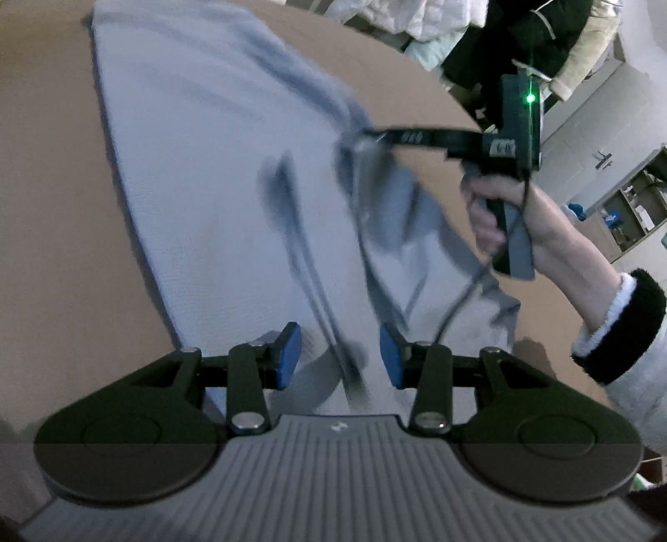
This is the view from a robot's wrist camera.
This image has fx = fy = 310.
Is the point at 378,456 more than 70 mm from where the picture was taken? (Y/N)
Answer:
N
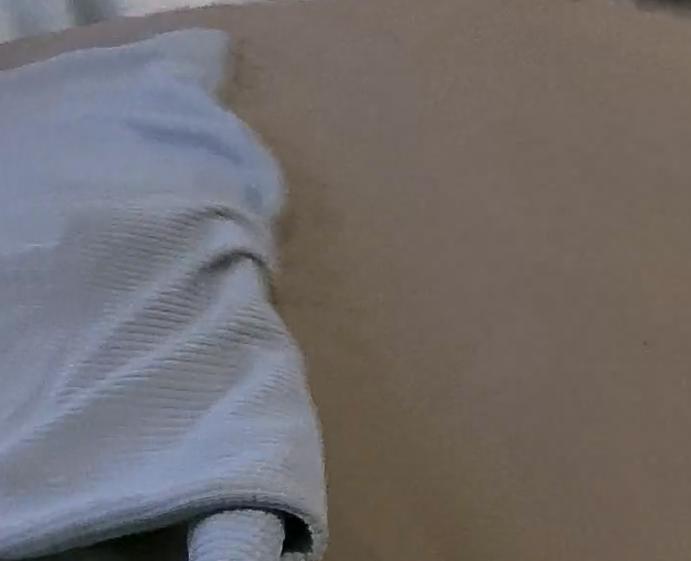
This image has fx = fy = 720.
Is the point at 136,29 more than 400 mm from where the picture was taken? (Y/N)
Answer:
Y
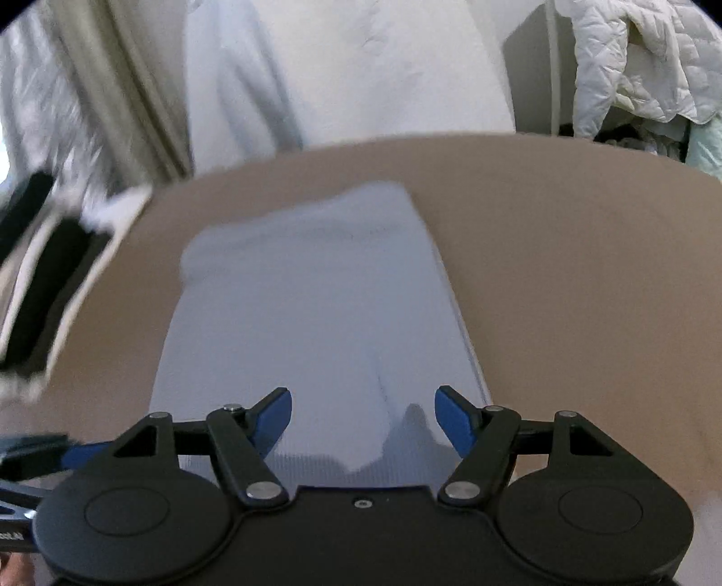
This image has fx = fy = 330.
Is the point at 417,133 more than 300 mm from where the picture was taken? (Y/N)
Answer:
Y
